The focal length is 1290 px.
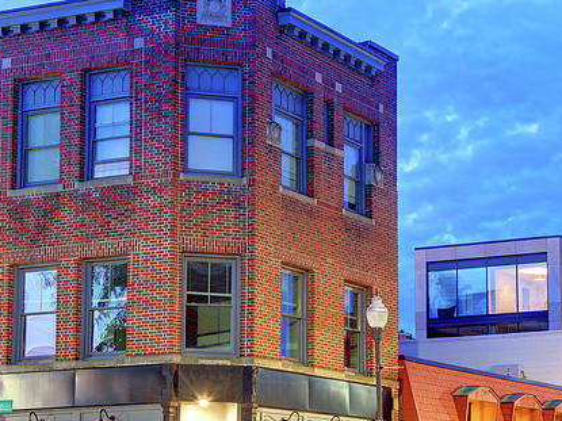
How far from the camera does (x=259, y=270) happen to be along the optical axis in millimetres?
27295

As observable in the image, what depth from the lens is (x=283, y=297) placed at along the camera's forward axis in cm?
2845

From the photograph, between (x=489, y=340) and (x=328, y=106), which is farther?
(x=489, y=340)

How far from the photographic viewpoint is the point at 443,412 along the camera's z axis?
32.8 meters

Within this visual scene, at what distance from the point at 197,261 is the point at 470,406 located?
10409 mm

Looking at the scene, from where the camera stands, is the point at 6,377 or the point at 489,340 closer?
the point at 6,377

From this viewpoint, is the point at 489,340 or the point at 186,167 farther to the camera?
the point at 489,340

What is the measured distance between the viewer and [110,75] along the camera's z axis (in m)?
28.6

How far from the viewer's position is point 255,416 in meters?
26.8

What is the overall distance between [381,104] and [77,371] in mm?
10491

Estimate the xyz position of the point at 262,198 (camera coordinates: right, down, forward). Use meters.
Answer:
(-0.40, -0.26, 27.63)

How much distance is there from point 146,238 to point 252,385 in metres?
3.76

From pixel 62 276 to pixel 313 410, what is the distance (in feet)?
20.2

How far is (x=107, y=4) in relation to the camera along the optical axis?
28205 millimetres

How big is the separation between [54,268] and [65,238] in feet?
2.58

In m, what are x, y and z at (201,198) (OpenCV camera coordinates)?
(-1.67, -0.25, 27.32)

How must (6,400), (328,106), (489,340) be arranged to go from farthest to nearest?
1. (489,340)
2. (328,106)
3. (6,400)

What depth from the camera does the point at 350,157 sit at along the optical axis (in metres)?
31.4

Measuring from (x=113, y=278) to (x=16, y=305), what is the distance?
2.34 m

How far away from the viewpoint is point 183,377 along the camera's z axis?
86.4 ft

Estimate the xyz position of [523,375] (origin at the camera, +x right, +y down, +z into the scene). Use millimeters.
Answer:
(8171, 5570, 42755)

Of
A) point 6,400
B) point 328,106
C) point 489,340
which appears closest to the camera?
point 6,400

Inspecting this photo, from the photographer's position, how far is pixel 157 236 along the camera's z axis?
2707cm
